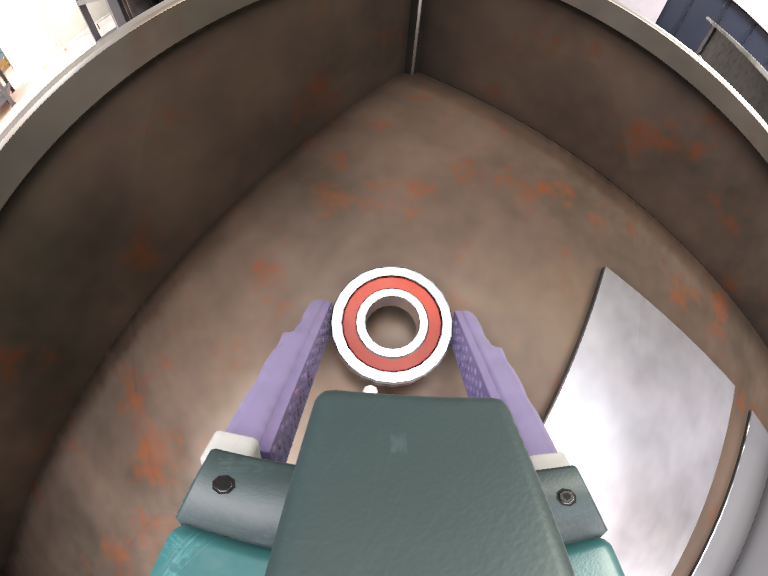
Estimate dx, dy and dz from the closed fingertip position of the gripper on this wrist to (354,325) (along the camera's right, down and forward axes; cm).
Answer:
(-1.9, 0.2, -0.8)

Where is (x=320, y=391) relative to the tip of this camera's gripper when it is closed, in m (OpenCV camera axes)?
(-0.039, 0.040, 0.004)

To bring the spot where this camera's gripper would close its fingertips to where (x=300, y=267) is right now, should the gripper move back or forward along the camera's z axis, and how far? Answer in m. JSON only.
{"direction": "forward", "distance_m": 0.031}

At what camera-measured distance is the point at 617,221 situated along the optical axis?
0.742 ft

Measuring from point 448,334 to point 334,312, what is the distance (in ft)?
0.19

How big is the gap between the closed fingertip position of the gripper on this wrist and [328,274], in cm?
5.4

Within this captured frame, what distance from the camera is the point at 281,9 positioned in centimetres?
13.3

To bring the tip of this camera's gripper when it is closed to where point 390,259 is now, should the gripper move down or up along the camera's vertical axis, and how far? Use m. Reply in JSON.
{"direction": "up", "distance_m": 0.035}

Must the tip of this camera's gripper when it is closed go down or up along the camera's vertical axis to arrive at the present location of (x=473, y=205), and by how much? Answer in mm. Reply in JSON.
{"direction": "up", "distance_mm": 75}

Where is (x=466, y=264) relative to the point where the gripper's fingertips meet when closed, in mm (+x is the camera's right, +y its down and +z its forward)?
(49, -32, 36)

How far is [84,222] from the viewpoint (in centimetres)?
11.4

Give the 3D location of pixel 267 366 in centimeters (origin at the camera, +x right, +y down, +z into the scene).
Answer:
(-4.0, 2.7, 10.4)

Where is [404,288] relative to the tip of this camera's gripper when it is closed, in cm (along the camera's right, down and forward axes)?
(0.6, -1.6, 0.1)

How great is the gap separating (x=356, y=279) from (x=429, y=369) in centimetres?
5.9

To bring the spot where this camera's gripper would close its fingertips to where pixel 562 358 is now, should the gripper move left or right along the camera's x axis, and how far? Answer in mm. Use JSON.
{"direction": "right", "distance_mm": 109}

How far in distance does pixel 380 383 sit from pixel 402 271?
2.32 inches

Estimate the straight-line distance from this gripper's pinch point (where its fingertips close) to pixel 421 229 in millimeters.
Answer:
74

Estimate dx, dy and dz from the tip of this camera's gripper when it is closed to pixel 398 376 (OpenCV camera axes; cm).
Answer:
(0.3, 2.5, -1.7)

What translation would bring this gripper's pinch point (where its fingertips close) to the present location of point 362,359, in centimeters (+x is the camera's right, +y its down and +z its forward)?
(-1.4, 1.8, -1.4)

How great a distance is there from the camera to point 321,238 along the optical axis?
0.678 ft
